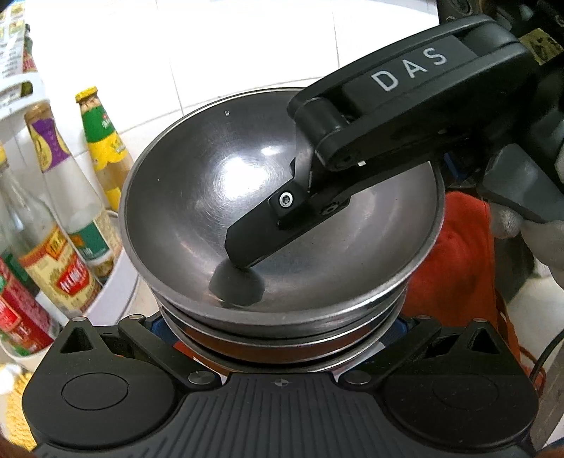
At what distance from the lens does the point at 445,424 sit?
3.6 cm

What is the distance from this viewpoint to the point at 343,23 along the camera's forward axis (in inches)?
17.06

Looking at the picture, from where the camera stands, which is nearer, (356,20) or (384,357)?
(384,357)

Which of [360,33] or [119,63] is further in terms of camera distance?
[360,33]

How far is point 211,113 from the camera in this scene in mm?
130

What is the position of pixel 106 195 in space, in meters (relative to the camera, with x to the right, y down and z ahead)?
(-0.308, -0.078, 0.389)

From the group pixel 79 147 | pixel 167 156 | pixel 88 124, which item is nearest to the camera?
pixel 167 156

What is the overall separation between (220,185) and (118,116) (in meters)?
0.413

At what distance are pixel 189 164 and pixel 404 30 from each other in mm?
727

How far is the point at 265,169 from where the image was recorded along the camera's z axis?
0.152 metres

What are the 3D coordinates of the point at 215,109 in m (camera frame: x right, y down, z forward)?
(-0.035, -0.071, 0.129)

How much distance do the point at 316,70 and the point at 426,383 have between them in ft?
1.957

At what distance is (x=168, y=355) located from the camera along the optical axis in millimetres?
68

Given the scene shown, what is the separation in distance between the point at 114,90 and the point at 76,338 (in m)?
0.479

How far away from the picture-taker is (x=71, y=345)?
6.3 centimetres

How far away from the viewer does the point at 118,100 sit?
36.9cm

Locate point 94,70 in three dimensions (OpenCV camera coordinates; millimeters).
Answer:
(-335, -304, 312)

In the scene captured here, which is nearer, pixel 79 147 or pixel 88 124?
pixel 88 124

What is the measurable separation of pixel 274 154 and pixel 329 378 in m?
0.126

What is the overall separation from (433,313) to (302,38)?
1.787 feet

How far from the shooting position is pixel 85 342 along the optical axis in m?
0.068

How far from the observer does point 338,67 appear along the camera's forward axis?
0.498 metres

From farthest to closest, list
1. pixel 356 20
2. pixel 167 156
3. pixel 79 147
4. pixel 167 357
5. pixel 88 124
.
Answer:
pixel 356 20 → pixel 79 147 → pixel 88 124 → pixel 167 156 → pixel 167 357
